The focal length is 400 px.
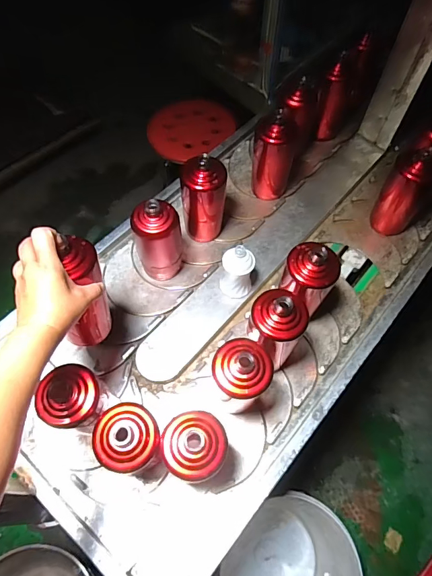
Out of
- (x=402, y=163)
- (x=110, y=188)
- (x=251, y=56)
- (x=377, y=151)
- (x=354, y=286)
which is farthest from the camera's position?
(x=110, y=188)

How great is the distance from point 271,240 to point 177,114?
0.832 m

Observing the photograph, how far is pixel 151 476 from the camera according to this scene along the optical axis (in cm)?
64.8

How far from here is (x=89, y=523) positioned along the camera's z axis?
610mm

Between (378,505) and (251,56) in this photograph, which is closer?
(251,56)

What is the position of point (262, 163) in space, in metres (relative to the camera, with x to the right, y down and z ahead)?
(0.095, -0.256, 0.833)

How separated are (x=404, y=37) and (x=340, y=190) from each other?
1.033 ft

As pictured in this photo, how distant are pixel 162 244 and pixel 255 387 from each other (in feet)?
1.053

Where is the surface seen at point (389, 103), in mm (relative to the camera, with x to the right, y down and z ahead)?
(387, -411, 902)

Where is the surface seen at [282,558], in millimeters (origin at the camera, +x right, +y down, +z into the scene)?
(190, 776, 1161)

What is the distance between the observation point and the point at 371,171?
0.957m

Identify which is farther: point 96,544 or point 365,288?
point 365,288

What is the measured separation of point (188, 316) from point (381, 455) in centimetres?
94.1

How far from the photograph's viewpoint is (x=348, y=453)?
130.4cm

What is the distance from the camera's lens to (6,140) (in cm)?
184.2

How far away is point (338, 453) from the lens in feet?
4.295

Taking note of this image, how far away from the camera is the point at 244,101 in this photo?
47.90 inches

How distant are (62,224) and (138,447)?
1.545 metres

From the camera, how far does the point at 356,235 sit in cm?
85.8

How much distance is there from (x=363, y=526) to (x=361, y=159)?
105.5 cm

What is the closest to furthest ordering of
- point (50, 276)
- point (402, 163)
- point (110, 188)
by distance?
point (50, 276) → point (402, 163) → point (110, 188)

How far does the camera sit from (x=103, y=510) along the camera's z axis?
61.3 centimetres

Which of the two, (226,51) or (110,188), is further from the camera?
(110,188)
